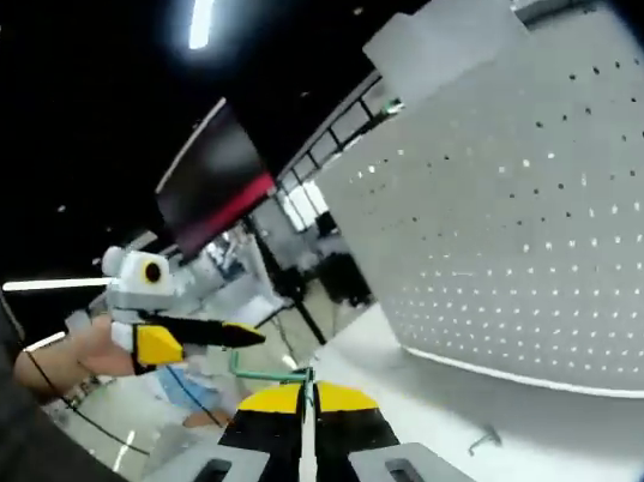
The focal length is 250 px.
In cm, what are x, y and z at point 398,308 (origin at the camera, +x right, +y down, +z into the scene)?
(13.3, 11.4, 41.1)

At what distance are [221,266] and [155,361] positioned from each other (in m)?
4.786

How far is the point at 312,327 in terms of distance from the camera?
100.4 cm

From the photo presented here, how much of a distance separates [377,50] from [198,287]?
4.901 m

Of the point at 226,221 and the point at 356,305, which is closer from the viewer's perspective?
the point at 226,221

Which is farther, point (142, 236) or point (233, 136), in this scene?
point (142, 236)

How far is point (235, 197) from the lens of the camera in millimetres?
737

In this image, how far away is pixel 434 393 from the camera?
1.023 ft

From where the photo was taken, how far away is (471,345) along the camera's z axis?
29.7 cm

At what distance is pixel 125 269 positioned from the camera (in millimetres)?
208

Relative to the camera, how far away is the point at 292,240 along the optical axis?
558.3 centimetres

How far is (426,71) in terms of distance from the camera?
2.032m

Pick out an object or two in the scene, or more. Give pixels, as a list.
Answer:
- green hook (275, 375)
- white pegboard (543, 232)

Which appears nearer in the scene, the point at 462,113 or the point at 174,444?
the point at 462,113

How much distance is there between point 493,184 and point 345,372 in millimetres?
456

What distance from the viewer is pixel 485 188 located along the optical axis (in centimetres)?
20.0

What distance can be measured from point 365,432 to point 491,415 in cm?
30.6

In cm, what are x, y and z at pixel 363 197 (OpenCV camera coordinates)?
(5.9, -6.1, 34.9)
